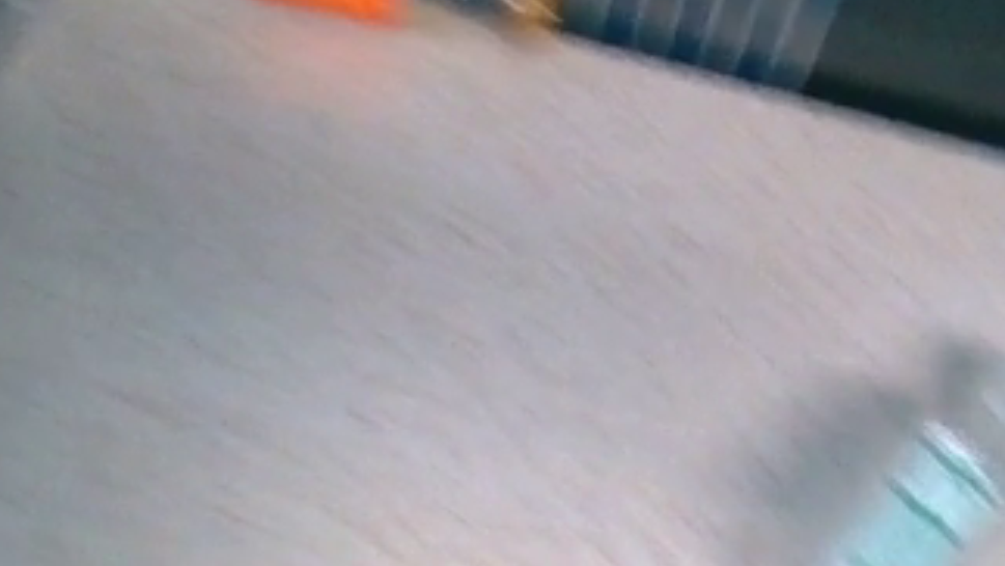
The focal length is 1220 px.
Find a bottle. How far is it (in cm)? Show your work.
Location: (910, 539)
Opposite edges: (878, 491), (970, 560)
Size in pixels = √((970 − 878)² + (560 − 491)²) = 115 px
Real size ≈ 4.0 cm
Depth = focal length × real size ÷ size in pixels = 1220 × 4.0 ÷ 115 = 42.4 cm
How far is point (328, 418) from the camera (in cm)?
48.6
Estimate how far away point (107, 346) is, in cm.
48.8
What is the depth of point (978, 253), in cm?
59.5
